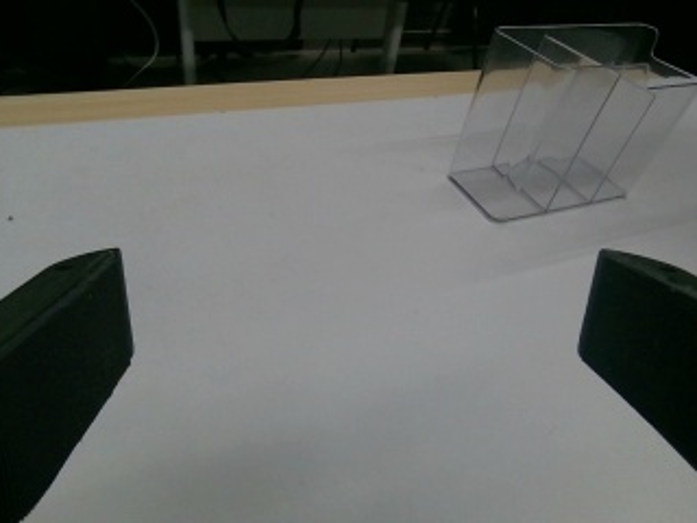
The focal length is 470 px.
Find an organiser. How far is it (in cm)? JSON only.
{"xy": [571, 120], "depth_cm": 26.6}
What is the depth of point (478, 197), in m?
0.315
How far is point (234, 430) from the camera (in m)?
0.187
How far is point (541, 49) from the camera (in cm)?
29.3
